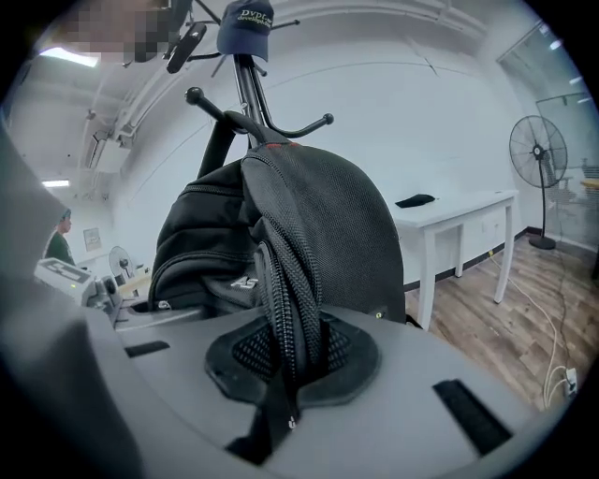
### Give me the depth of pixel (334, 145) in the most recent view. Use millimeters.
952

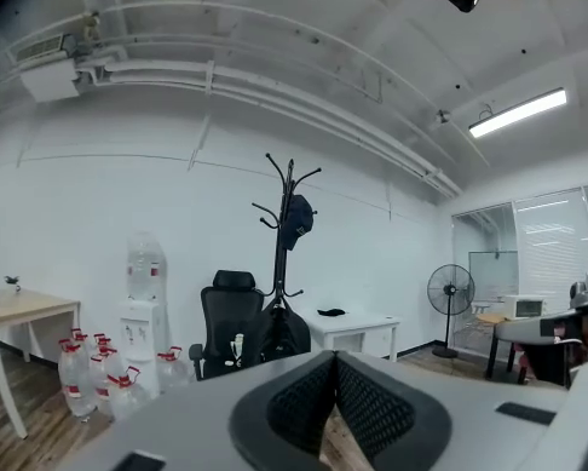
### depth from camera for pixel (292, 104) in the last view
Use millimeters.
1654

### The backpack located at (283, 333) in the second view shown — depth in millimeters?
716

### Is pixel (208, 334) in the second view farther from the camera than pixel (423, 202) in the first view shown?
yep

